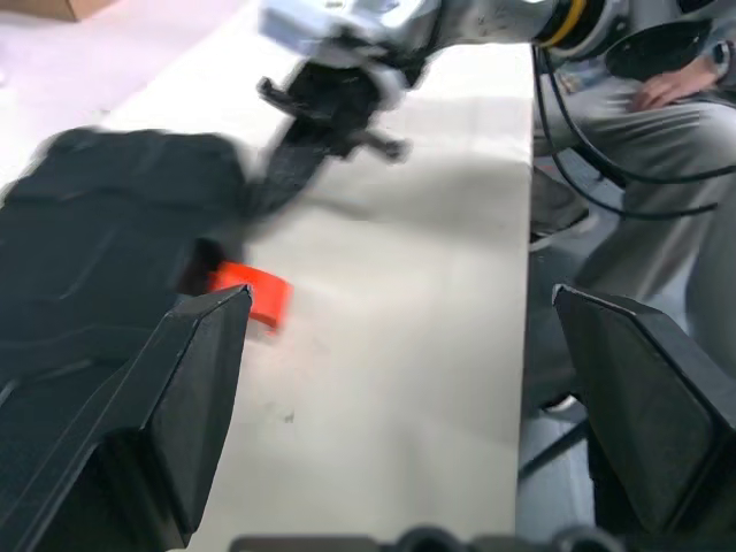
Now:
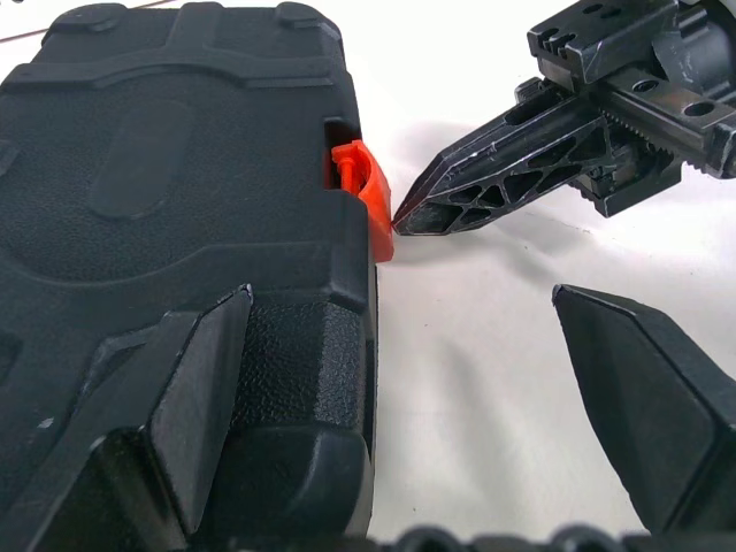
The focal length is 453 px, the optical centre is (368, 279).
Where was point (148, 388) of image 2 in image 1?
on the gripper
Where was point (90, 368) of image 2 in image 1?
out of view
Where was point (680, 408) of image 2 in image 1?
on the gripper
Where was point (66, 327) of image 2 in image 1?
out of view
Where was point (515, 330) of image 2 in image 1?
hidden
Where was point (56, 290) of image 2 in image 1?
out of view
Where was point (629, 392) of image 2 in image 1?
on the gripper
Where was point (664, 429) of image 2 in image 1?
on the gripper
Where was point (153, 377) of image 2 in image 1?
on the gripper
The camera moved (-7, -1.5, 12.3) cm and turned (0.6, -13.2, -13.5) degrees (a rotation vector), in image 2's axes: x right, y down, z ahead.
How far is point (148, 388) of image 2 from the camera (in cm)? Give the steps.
Same point in image 1: it moves with the camera, so can't triangulate
Depth ≈ 6.4 cm
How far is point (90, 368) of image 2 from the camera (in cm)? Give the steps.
Same point in image 1: out of view, so can't triangulate
Depth ≈ 9.3 cm
